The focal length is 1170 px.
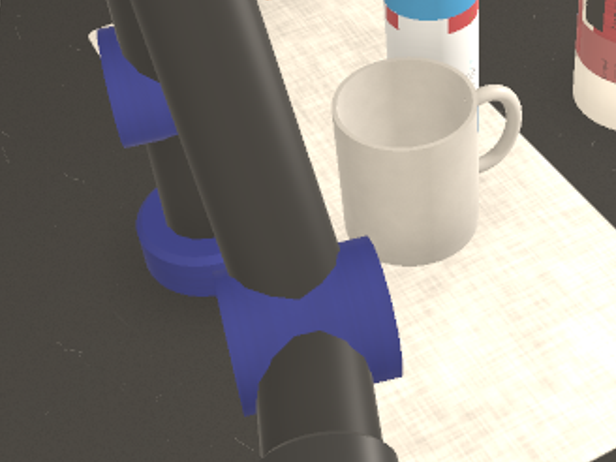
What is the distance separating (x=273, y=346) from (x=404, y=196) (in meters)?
0.20

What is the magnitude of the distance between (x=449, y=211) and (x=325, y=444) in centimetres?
26.4

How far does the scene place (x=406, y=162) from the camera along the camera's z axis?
660mm

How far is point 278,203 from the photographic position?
19.52 inches

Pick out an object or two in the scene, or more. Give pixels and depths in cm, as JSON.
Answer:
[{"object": "mug", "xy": [414, 183], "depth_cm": 67.2}]

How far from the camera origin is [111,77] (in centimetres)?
61.5

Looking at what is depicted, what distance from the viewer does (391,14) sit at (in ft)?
2.36

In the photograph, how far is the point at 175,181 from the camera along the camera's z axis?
67.6 cm

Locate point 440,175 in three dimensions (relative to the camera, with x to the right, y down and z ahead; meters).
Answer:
(0.076, -0.032, 0.672)

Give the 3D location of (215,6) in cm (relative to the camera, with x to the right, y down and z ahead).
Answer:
(-3.8, -9.1, 47.5)

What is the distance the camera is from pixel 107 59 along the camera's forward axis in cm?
61.8

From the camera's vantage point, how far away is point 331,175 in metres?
0.79

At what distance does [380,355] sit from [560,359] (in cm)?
18.9

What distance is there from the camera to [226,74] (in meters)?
0.48
